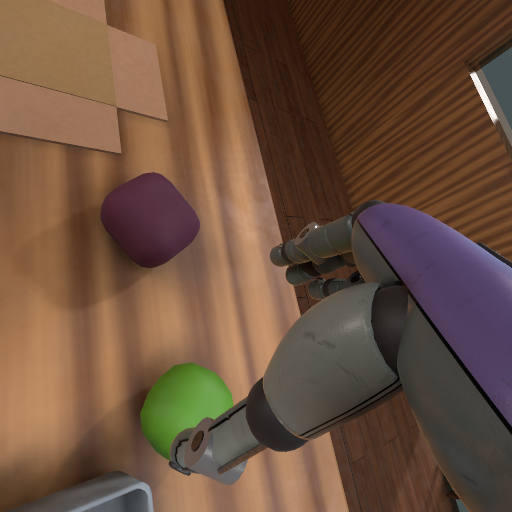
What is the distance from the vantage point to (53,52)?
0.287 m

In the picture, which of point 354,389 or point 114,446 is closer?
point 354,389

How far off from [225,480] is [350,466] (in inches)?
64.73

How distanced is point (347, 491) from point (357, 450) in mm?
172

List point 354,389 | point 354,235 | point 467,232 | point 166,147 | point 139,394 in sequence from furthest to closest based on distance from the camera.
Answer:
1. point 467,232
2. point 166,147
3. point 139,394
4. point 354,235
5. point 354,389

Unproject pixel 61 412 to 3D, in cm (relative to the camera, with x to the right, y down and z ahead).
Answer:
(-12.1, 9.8, 20.8)

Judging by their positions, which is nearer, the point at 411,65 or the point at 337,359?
the point at 337,359

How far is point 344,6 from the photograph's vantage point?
2264mm

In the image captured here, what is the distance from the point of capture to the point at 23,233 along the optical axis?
0.230 meters

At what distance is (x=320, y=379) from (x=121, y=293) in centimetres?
20.9

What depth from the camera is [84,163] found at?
273 mm

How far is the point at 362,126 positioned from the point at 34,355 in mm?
2289

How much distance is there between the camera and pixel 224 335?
0.294 m

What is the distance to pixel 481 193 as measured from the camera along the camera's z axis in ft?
5.316

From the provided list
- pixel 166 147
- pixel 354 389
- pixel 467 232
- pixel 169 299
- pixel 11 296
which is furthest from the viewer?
pixel 467 232

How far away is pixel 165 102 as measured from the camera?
0.348 meters

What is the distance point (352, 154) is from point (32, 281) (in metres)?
2.243

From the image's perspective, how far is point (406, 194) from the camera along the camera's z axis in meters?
1.916

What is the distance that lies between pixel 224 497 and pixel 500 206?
70.90 inches

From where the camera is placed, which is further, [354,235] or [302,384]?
[354,235]

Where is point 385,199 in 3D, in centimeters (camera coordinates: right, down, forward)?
(78.3, -34.1, 202.0)

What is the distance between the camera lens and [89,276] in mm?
245

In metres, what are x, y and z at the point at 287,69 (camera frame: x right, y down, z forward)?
(0.220, -1.303, 2.335)
